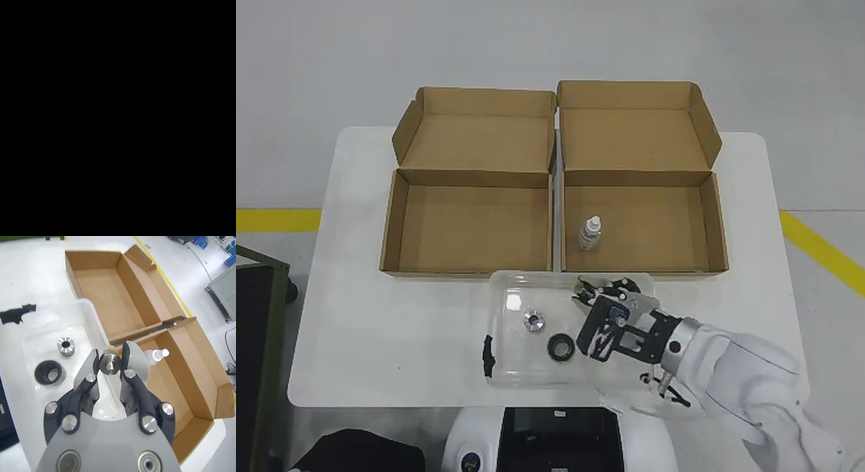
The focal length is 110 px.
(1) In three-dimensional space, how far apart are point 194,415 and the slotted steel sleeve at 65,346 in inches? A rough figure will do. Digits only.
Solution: 19
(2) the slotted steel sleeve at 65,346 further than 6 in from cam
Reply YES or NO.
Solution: YES
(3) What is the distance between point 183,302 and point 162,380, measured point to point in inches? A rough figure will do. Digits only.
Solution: 67
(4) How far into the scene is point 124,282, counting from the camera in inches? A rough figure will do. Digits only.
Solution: 16
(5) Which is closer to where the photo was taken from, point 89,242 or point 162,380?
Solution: point 162,380
